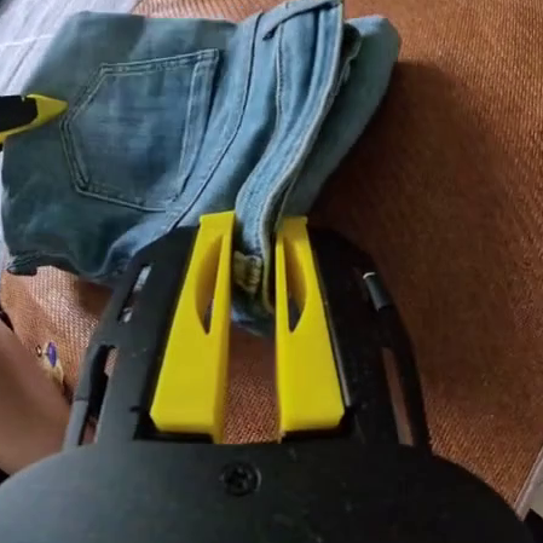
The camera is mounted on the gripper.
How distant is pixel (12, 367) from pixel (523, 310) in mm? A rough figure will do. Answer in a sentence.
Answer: I get 444 mm.
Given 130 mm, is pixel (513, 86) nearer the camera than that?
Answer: no
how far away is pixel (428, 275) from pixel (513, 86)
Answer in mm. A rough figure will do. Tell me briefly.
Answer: Approximately 177 mm.
